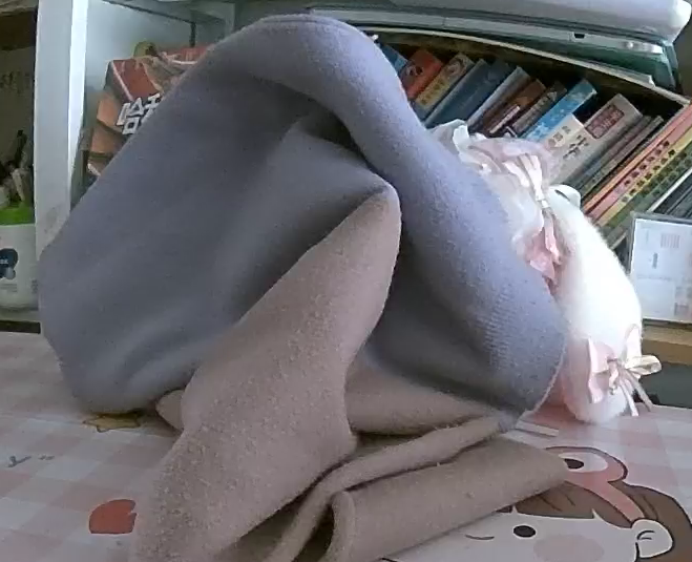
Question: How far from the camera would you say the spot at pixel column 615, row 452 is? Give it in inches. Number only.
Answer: 16.2

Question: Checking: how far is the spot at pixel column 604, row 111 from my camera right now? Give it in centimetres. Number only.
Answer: 59.3

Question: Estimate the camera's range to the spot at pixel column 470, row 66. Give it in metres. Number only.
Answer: 0.605

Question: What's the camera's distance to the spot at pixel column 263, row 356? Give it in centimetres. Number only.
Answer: 29.5

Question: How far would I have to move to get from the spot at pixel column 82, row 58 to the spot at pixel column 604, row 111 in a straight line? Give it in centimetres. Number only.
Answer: 42.6

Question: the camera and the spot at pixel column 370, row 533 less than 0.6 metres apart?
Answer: yes

